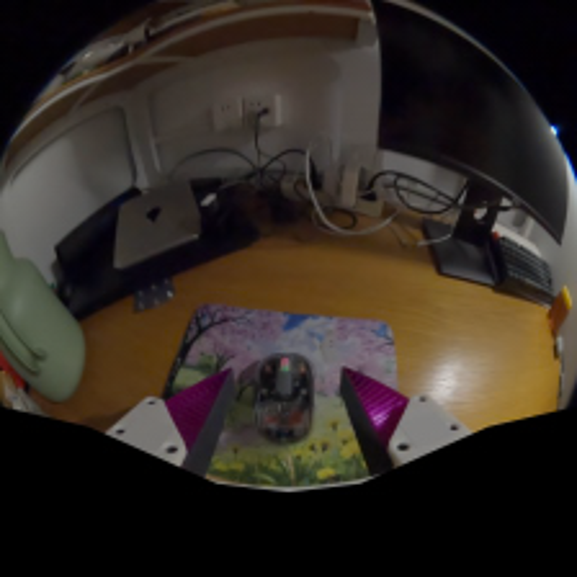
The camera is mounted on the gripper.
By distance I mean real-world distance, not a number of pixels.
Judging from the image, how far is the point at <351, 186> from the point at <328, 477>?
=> About 45.2 cm, straight-line.
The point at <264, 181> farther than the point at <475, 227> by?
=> Estimated 16.2 cm.
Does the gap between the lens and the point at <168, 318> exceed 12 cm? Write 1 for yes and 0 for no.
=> 1
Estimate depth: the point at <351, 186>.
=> Somewhere near 39.0 cm.
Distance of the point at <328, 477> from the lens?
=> Depth: 15.5 cm.
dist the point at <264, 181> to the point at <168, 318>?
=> About 39.9 cm.
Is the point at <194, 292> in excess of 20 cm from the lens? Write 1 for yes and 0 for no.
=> 1
